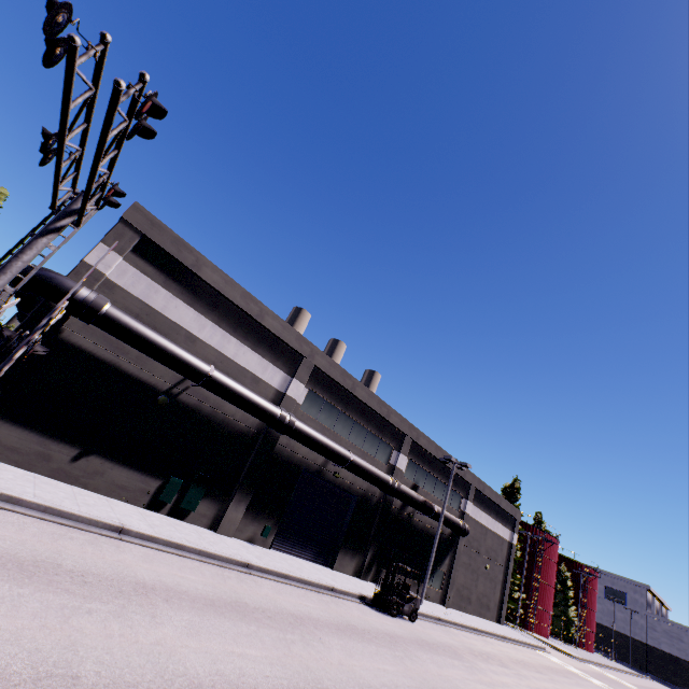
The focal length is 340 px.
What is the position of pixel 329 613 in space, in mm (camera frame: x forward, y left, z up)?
(12758, 538, -9947)

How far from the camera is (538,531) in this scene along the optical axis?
1865 inches

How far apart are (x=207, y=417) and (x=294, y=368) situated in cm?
556

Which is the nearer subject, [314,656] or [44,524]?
[314,656]

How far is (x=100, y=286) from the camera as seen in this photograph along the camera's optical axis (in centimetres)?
1423

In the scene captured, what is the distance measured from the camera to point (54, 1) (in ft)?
18.8

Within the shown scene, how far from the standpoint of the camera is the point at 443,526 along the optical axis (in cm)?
2897

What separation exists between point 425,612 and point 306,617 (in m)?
13.7

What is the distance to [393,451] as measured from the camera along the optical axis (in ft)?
83.8

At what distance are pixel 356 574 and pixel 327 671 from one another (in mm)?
16059

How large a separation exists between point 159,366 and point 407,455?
61.7 ft

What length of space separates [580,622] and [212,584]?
243 feet

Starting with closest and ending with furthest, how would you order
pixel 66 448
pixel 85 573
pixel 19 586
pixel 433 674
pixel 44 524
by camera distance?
pixel 19 586, pixel 85 573, pixel 44 524, pixel 433 674, pixel 66 448

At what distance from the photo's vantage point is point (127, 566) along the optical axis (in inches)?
346

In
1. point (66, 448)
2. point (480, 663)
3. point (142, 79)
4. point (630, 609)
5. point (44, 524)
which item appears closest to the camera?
point (142, 79)

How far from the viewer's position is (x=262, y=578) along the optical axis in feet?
43.6

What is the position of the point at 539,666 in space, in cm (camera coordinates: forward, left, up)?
(2164, -1227, -2025)

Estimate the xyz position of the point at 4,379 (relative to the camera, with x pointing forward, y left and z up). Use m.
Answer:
(11.98, 11.82, -1.22)

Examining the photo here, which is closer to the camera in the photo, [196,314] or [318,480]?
[196,314]

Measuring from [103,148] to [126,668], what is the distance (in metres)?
9.95

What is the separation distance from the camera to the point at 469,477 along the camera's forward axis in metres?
31.9

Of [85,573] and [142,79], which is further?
[85,573]

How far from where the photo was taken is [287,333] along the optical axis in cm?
1981
